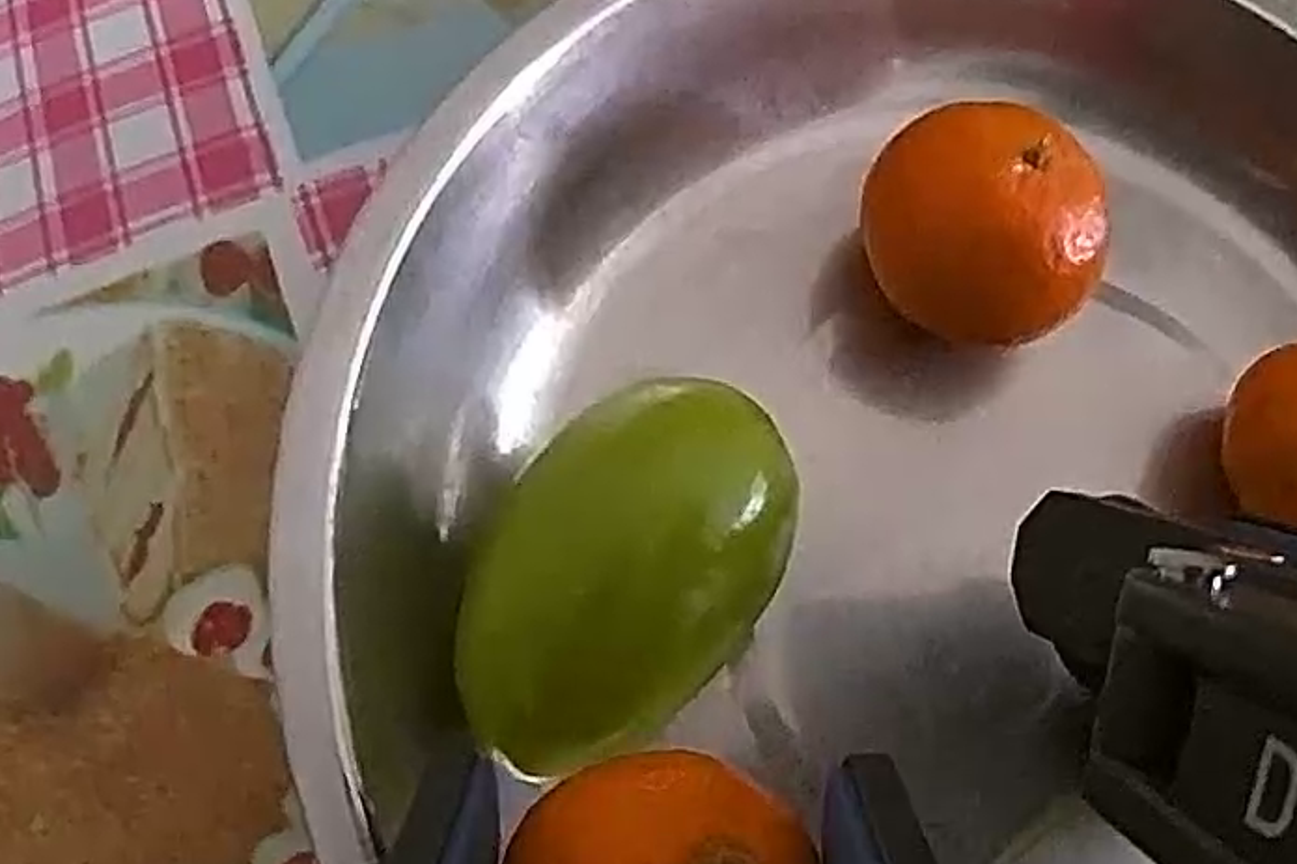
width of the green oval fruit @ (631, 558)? Around 0.035 meters, I'd say.
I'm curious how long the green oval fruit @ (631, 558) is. Around 0.054 meters long.
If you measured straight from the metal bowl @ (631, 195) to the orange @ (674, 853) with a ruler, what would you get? roughly 0.109 meters
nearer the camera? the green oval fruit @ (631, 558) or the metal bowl The green oval fruit, I think.
